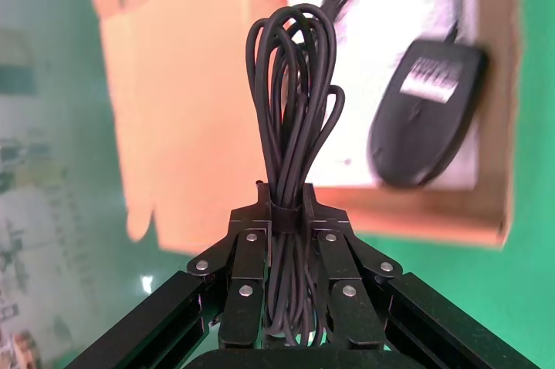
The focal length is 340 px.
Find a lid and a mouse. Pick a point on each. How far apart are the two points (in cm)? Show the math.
Lid: pixel (187, 139), depth ≈ 40.3 cm
Mouse: pixel (422, 115), depth ≈ 23.2 cm
Offset in the image plane ≈ 20.4 cm
Depth offset = 40.3 − 23.2 = 17.1 cm
Distance = √(offset in the image plane² + depth offset²) = √(20.4² + 17.1²) = 26.6 cm
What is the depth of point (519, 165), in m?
0.224
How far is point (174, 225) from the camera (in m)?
0.452
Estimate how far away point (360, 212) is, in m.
0.303
